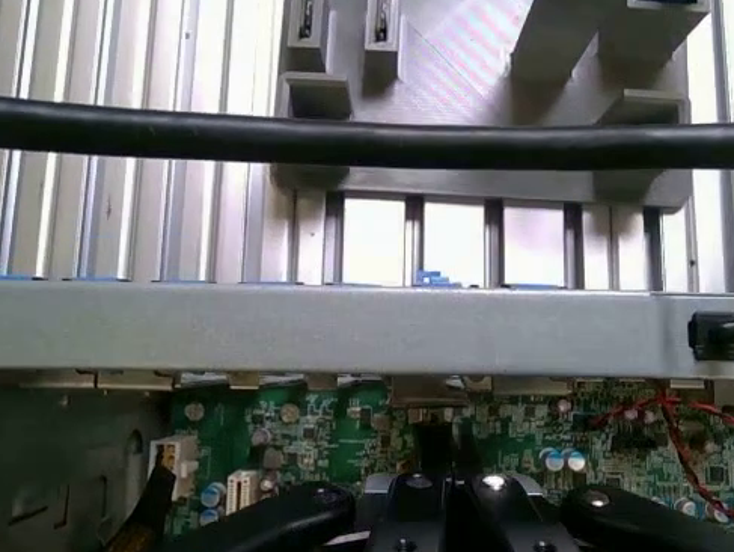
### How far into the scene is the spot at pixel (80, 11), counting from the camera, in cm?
31.4 cm

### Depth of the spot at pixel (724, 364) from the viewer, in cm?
11.1 cm

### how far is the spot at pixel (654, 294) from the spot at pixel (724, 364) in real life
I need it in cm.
2.0 cm

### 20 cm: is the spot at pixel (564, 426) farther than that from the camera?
Yes

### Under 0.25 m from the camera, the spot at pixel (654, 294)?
Yes

